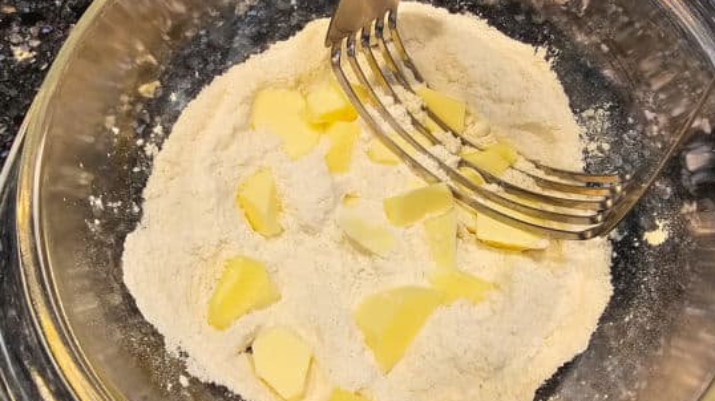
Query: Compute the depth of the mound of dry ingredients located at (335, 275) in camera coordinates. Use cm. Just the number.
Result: 30
